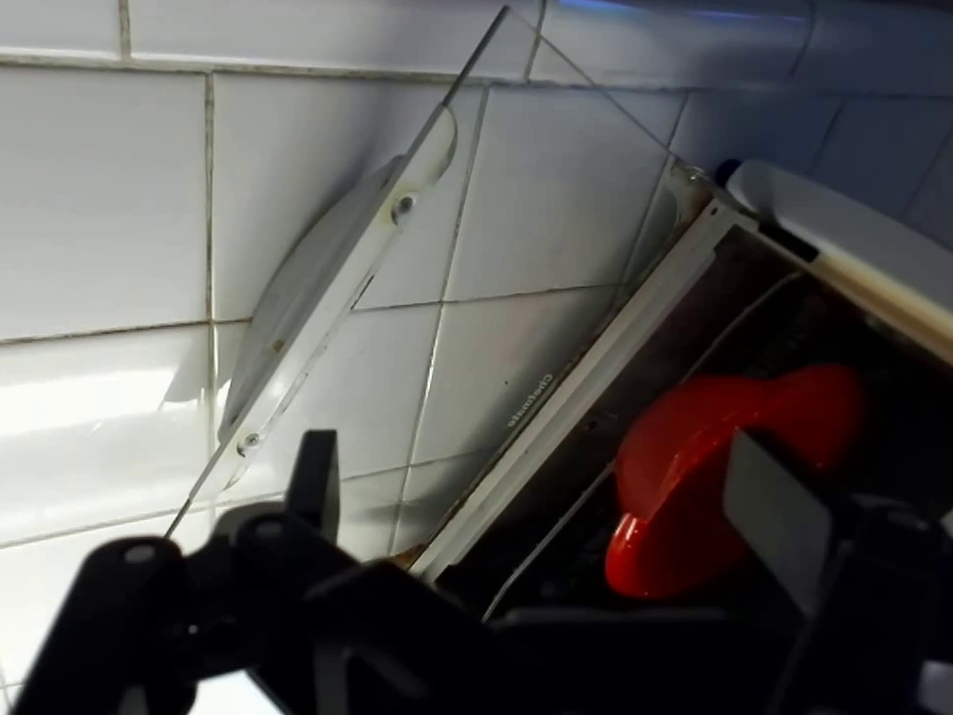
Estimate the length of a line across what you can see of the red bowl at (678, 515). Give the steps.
Physical span ≈ 13.9 cm
Edges: (605, 569), (820, 364)
Span in the image = √((820 − 605)² + (569 − 364)²) = 297 px
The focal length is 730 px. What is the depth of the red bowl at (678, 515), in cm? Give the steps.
Depth = focal length × physical span ÷ span in the image = 730 × 13.9 ÷ 297 = 34.2 cm
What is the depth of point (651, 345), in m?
0.399
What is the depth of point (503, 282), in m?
0.365
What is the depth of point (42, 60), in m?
0.229
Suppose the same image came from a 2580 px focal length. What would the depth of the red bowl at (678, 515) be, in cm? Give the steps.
Depth = focal length × physical span ÷ span in the image = 2580 × 13.9 ÷ 297 = 120.7 cm
